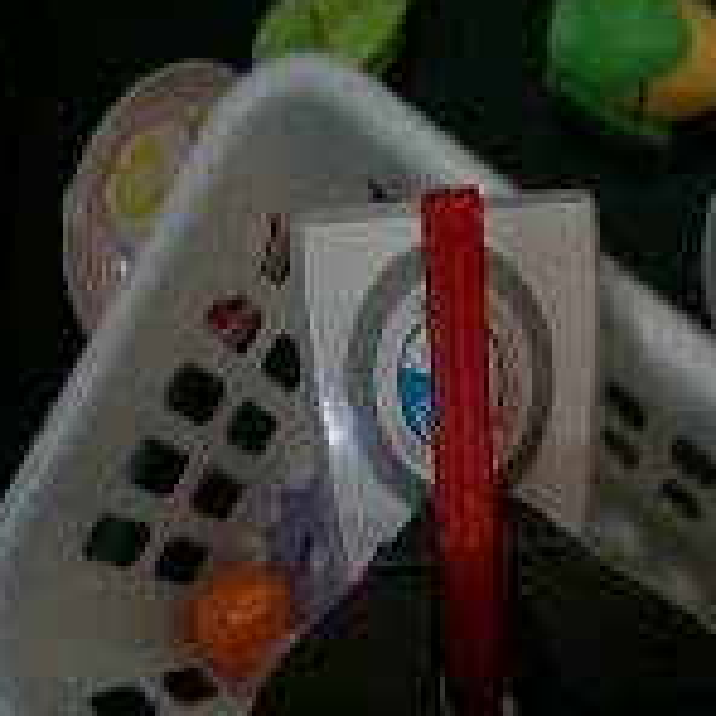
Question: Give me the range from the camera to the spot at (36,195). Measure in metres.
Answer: about 0.369 meters

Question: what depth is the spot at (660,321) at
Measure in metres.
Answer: about 0.169 meters

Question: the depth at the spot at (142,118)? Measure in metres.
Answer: about 0.343 meters

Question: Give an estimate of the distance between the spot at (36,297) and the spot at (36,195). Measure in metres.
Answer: about 0.038 meters

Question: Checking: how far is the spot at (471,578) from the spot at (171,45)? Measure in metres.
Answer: about 0.304 meters

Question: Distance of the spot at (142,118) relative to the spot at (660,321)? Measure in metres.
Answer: about 0.247 meters

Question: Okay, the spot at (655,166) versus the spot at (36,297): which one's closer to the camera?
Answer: the spot at (655,166)

